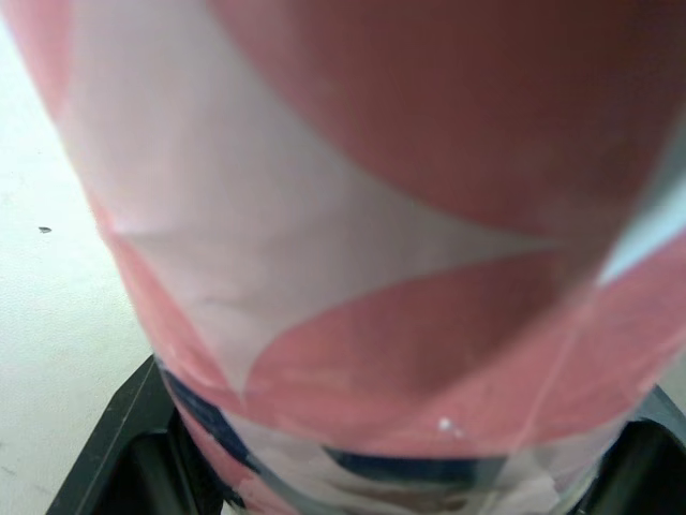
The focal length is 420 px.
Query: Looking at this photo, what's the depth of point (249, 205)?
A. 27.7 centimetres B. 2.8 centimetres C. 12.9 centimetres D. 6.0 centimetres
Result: D
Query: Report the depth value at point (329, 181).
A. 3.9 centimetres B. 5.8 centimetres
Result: B
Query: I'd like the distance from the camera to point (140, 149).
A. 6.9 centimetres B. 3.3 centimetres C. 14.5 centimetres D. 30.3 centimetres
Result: A
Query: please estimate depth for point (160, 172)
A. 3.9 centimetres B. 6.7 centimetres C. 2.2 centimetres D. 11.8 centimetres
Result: B
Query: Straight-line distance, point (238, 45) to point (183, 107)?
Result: 1.3 centimetres
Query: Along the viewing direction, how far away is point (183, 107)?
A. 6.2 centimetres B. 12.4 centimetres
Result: A
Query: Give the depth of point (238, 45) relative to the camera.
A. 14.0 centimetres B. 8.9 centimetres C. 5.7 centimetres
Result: C
